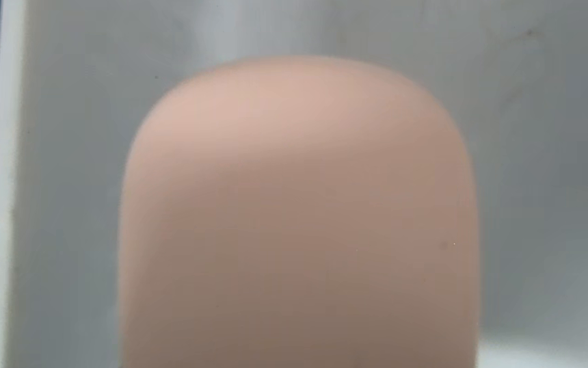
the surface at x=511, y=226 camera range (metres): 0.12
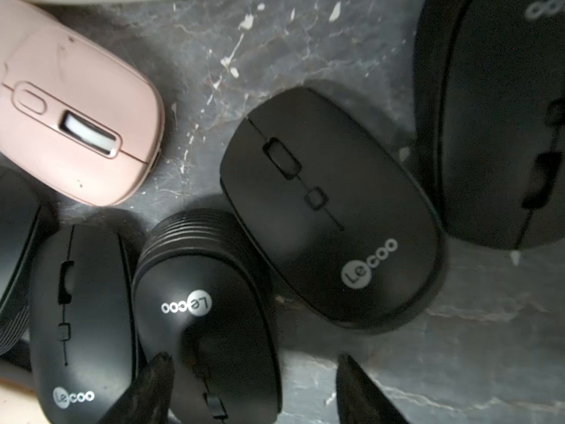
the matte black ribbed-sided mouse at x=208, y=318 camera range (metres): 0.10
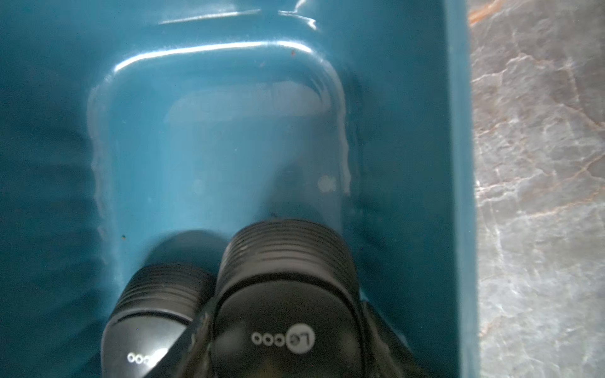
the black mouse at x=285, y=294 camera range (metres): 0.07
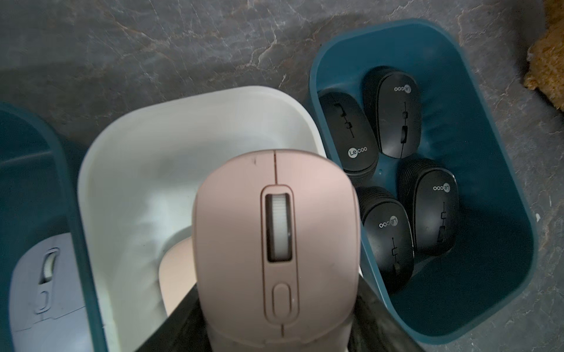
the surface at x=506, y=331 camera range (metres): 0.23
